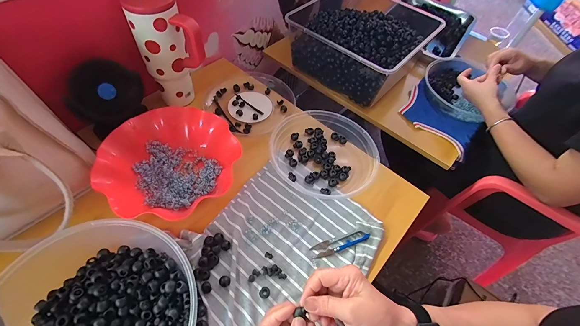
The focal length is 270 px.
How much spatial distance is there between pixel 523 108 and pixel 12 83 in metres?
0.924

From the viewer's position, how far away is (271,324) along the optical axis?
33.1 centimetres

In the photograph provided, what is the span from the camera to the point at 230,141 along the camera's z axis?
493mm

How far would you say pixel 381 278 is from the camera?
0.958 metres

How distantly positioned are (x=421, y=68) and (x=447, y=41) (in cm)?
16.2

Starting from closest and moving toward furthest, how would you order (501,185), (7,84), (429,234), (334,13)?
1. (7,84)
2. (501,185)
3. (334,13)
4. (429,234)

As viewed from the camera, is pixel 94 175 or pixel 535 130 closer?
pixel 94 175

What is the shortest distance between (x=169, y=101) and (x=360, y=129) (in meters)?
0.411

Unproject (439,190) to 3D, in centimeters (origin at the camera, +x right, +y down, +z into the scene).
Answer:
(41.4, 7.7, 77.3)

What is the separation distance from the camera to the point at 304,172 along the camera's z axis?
0.526m

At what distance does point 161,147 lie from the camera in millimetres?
518

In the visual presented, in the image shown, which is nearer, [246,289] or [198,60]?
[246,289]

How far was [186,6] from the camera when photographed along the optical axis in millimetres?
567

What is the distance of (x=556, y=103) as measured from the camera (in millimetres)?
552

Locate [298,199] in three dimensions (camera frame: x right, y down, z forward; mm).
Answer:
(14, 66, 496)

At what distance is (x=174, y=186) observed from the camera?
46.9 cm

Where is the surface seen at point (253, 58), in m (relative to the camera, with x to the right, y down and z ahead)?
(-0.112, -0.318, 0.836)

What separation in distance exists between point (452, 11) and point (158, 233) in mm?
1176

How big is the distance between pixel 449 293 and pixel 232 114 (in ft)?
2.739

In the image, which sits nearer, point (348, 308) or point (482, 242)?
point (348, 308)

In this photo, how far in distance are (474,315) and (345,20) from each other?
650 millimetres

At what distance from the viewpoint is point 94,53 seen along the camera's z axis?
0.483m

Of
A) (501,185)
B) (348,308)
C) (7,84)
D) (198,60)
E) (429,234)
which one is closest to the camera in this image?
(348,308)
